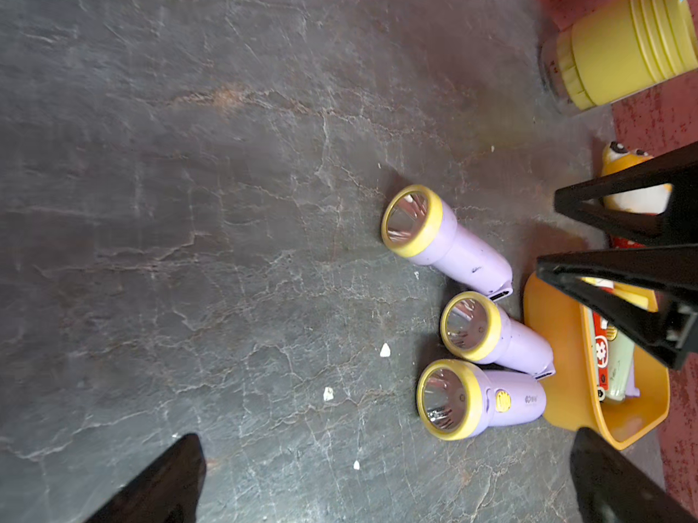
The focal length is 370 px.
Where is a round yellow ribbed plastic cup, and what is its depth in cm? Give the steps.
Pixel: (630, 45)
Endpoints: (610, 3), (645, 88)
Apparent size = √((645 - 610)² + (88 - 3)²) = 92 px
True size ≈ 10.6 cm
Depth = focal length · true size / apparent size = 370 · 10.6 / 92 = 42.6 cm
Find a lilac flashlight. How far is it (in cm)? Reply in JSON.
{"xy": [422, 232], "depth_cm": 22.7}
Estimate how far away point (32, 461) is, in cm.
12.7
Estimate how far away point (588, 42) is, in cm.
46.4
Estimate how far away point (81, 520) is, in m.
0.13
